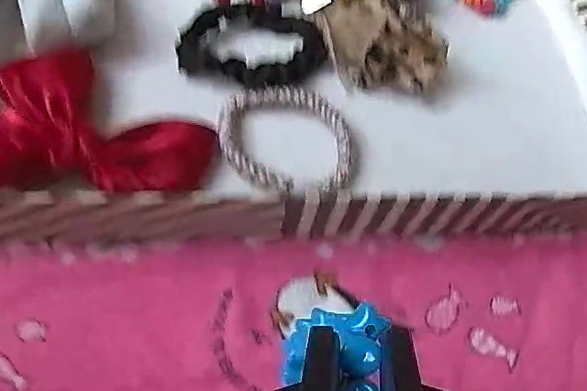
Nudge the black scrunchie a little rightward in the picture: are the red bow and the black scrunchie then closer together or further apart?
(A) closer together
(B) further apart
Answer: (B)
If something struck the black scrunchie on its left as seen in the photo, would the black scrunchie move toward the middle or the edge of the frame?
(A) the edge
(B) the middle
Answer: (B)
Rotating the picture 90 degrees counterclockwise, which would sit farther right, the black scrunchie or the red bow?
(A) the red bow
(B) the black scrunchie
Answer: (A)
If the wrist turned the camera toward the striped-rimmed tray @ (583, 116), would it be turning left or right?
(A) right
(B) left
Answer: (A)
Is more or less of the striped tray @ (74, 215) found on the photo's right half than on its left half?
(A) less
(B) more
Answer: (A)
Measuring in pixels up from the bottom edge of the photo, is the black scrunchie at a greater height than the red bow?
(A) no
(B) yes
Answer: (B)
